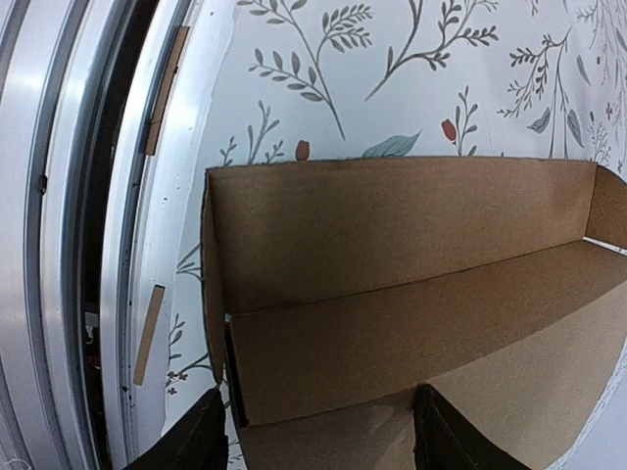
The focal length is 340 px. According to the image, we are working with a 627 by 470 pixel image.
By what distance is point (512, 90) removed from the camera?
5.76 inches

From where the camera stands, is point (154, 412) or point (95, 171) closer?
point (95, 171)

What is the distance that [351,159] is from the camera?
128mm

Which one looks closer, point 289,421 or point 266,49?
point 289,421

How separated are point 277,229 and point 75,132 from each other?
0.280ft

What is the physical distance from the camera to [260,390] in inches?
3.60

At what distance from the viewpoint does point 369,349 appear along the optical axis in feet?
0.35

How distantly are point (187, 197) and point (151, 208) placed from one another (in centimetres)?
2.7

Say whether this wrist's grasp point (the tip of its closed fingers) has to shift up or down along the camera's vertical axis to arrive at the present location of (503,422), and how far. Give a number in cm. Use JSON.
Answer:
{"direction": "down", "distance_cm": 3.0}

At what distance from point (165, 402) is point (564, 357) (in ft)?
0.63

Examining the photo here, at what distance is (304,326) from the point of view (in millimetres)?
121

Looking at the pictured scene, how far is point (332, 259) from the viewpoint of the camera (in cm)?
13.2

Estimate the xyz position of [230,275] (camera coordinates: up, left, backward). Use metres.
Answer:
(-0.016, 0.032, -0.122)

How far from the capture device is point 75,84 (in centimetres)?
9.1

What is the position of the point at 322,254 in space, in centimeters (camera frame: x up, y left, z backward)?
(-0.8, -0.3, -13.0)

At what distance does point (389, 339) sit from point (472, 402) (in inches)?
1.59

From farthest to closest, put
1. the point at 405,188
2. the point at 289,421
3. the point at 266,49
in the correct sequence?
the point at 405,188 → the point at 266,49 → the point at 289,421

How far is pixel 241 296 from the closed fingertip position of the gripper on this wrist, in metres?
0.05

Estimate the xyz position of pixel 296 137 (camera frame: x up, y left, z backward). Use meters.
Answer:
(0.036, 0.007, -0.122)

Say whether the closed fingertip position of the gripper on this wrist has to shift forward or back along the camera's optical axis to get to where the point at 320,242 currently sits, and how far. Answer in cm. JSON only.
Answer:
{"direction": "forward", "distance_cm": 3.6}

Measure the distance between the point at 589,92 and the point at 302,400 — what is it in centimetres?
26.2

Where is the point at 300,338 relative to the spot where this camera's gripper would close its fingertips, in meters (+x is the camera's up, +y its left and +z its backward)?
(0.016, 0.006, -0.021)

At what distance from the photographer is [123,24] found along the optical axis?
0.10 m

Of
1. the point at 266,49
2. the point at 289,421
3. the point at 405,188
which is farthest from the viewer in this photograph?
the point at 405,188

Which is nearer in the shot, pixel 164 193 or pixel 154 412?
pixel 164 193

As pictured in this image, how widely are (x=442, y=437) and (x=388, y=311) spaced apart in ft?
0.21

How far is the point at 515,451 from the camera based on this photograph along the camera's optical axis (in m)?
0.13
